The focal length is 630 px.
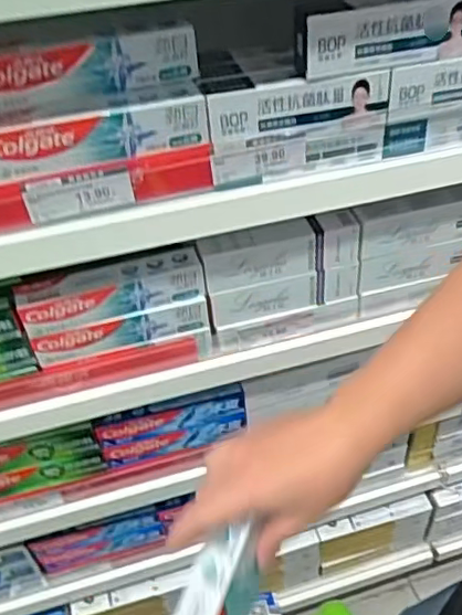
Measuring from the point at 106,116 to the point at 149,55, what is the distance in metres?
0.078

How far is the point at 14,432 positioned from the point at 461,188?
1.986 ft

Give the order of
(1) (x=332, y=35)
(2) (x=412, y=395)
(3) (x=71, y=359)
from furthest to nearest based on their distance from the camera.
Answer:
(3) (x=71, y=359) > (1) (x=332, y=35) > (2) (x=412, y=395)

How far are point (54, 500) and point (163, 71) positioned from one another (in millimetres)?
591

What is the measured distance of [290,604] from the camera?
1169mm

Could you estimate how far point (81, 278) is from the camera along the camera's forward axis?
0.706m

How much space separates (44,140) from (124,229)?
0.345ft

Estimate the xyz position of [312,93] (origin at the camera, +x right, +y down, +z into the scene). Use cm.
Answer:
(8.0, -20.5, 63.6)

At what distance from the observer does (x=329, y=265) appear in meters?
0.772

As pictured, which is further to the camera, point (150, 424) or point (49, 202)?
point (150, 424)

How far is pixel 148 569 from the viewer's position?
105.4cm

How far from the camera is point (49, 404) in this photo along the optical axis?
765mm

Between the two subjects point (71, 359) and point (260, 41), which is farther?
point (71, 359)

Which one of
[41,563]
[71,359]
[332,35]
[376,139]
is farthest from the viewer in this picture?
[41,563]

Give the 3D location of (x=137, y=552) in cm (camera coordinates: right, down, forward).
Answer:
(-15.7, 41.4, 102.8)

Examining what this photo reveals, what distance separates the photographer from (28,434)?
0.773 meters

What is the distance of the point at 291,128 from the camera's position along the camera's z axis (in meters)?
0.647

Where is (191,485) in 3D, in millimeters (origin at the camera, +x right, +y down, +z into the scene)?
(-59, 269, 927)

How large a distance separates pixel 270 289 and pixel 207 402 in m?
0.188

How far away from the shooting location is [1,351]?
71.6cm

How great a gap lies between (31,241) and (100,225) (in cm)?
6.6

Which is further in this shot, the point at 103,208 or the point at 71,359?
the point at 71,359

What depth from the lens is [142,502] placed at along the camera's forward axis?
0.928m
